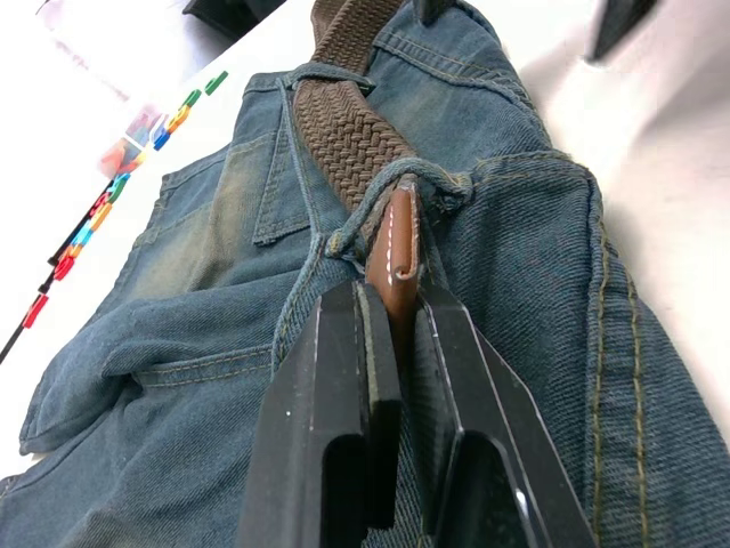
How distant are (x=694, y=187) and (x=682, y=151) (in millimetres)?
16

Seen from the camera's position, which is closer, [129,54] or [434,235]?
[434,235]

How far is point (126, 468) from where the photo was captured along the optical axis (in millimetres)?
192

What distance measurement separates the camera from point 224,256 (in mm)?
254

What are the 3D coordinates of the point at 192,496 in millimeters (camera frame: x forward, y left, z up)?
(168, 64, -86)

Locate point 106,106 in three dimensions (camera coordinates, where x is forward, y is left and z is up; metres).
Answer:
(0.693, 0.399, 0.258)

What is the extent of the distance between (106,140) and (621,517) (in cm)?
70.0

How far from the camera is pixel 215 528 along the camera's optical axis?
0.509ft

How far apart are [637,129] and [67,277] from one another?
0.599 meters

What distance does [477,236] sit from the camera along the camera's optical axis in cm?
11.3

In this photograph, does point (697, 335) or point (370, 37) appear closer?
point (697, 335)

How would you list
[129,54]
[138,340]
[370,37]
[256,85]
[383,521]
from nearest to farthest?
[383,521]
[138,340]
[370,37]
[256,85]
[129,54]

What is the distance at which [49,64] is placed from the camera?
64.1 centimetres

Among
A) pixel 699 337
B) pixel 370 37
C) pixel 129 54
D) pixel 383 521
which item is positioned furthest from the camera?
pixel 129 54

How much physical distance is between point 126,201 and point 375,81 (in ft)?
1.448

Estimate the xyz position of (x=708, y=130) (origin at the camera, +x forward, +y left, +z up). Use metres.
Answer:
(0.125, -0.101, 0.040)

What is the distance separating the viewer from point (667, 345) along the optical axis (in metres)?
0.088

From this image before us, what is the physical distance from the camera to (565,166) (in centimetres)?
11.7

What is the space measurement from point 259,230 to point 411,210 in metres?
0.171

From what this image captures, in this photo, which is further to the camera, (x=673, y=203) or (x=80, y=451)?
(x=80, y=451)

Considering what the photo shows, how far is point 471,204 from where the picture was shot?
0.114 metres

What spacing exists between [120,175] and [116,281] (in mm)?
348

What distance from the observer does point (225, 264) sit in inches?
9.78
